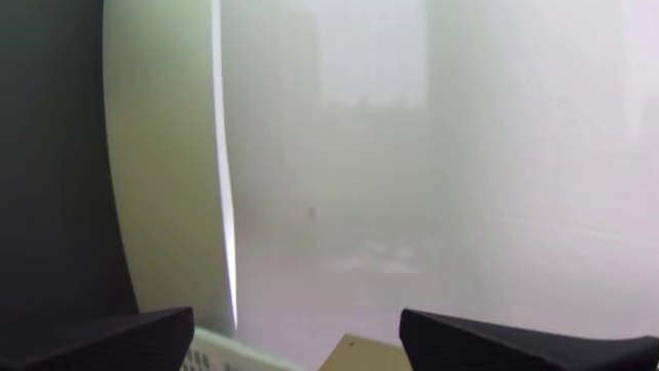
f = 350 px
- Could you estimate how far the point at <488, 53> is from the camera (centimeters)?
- 53.6 cm
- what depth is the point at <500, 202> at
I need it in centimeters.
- 57.1 cm
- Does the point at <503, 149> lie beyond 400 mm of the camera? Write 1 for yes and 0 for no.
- 1
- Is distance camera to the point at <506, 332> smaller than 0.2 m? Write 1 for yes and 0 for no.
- 1
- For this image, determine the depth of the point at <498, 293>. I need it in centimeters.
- 59.0 cm
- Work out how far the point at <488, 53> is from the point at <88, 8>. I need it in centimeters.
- 118.7 cm
